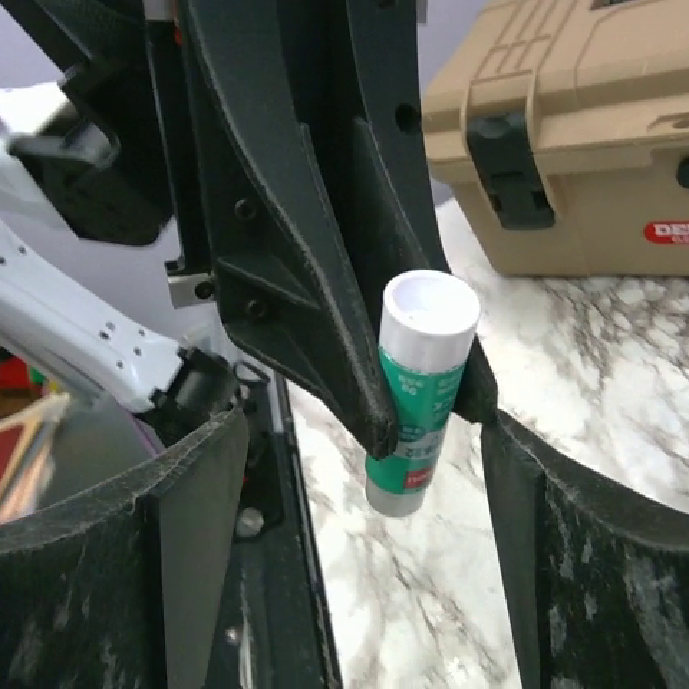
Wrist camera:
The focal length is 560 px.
<question>distance camera the green glue stick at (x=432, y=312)
Use m. Tell me briefly.</question>
<answer>Maybe 0.111 m.</answer>
<question>Work out how far left or right the green glue stick is from the claw. Use m. Tell me briefly.</question>
<answer>Roughly 0.015 m right.</answer>
<question>Do I correct left or right to get aligned with the tan toolbox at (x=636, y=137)? Tell me briefly.</question>
<answer>Easy: right.</answer>
<question>Distance the end effector must still advance to draw even with the tan toolbox (m)? Tell me briefly.</question>
<answer>Still 0.268 m.</answer>
